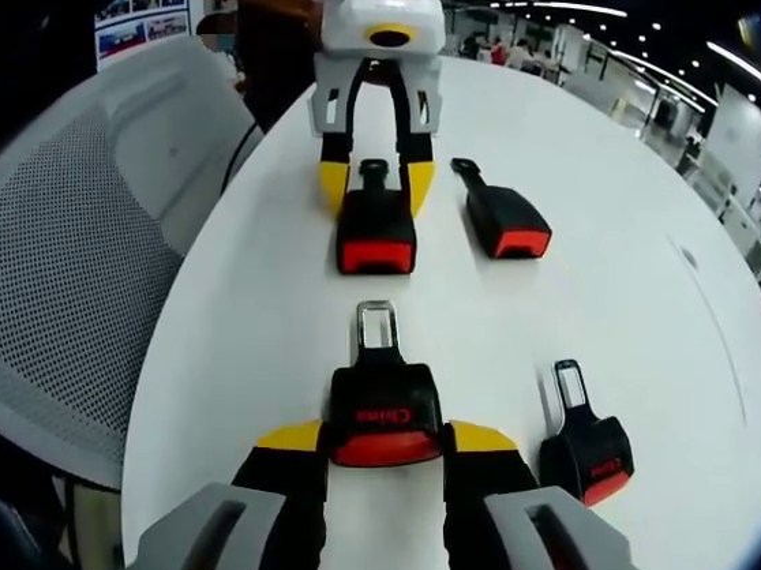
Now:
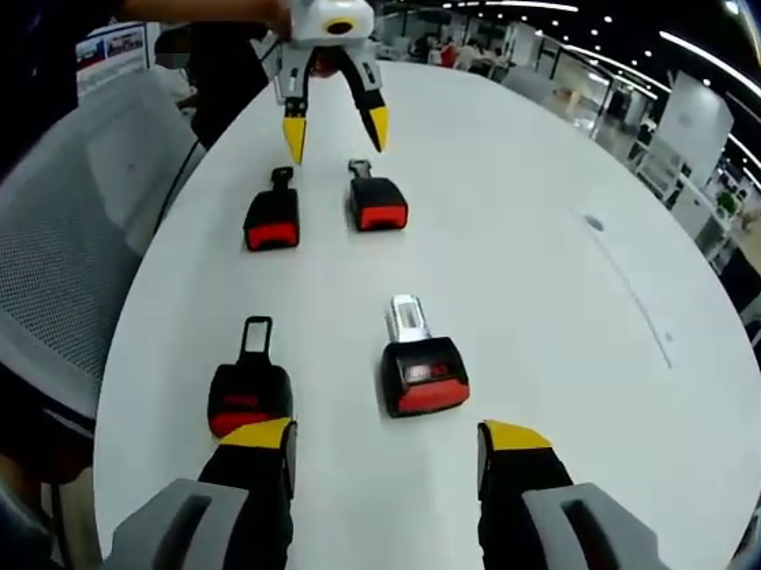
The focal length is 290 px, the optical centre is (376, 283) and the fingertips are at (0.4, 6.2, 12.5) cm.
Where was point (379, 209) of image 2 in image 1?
[521, 234]
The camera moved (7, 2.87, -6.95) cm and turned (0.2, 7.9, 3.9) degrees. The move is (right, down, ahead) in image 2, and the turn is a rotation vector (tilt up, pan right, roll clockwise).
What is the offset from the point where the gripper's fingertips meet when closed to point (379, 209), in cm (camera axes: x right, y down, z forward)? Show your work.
Match in image 1: (521, 234)
Lens distortion: too large to triangulate
Estimated depth ≈ 26.8 cm
Right of the camera ≈ 0.3 cm
Down from the camera ≈ -7.0 cm
From the fingertips = (right, down, depth) − fingertips = (0.3, -7.0, 26.8) − (0.4, 6.2, 12.5) = (-0.1, -13.2, 14.3) cm
Would closing now pinch that exact spot? no
